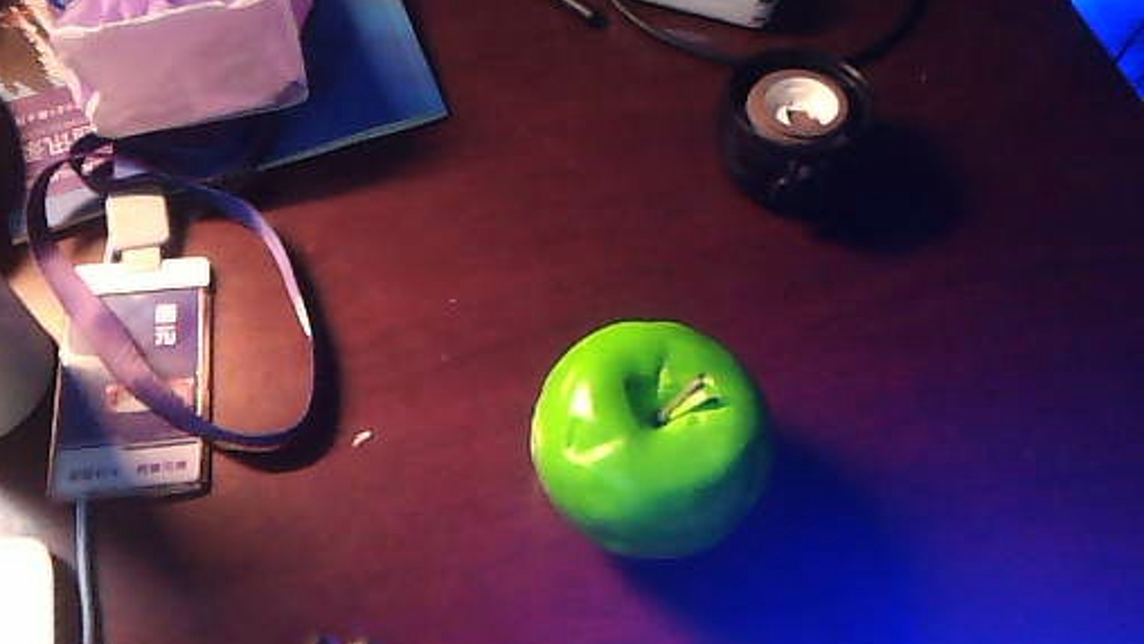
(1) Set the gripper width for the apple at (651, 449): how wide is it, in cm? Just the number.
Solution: 7.8
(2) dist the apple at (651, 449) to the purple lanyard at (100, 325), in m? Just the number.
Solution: 0.236
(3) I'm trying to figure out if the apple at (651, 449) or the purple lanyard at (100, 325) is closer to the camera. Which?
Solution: apple
